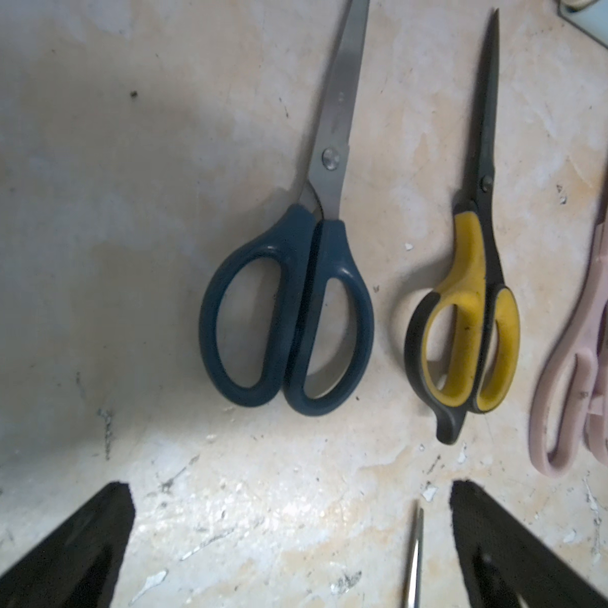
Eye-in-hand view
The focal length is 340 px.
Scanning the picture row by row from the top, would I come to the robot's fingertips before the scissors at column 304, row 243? Nope.
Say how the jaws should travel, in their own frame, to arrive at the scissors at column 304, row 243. 0.1 cm to the right, then 5.1 cm up, then 5.5 cm forward.
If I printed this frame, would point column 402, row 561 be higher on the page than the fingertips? Nope.
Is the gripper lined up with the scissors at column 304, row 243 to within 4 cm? Nope.
